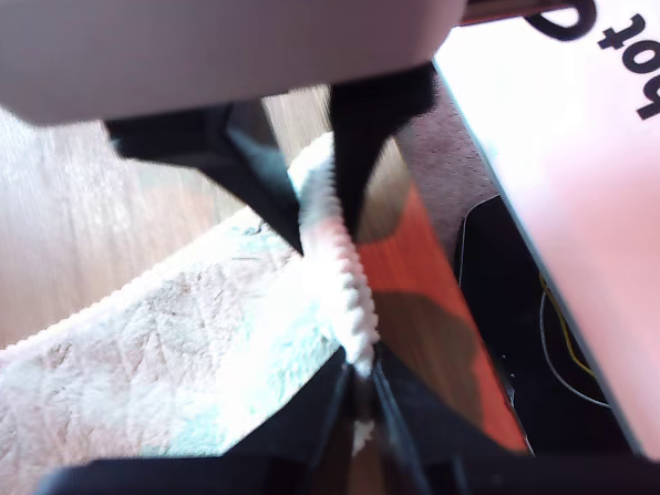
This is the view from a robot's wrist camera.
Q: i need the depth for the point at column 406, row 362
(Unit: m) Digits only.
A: 0.202
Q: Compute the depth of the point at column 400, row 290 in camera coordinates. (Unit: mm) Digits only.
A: 210
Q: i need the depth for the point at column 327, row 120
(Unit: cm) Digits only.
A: 24.2
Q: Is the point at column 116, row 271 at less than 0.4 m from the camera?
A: yep
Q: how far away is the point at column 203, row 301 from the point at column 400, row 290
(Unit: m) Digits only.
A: 0.087
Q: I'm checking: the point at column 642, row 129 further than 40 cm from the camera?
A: nope
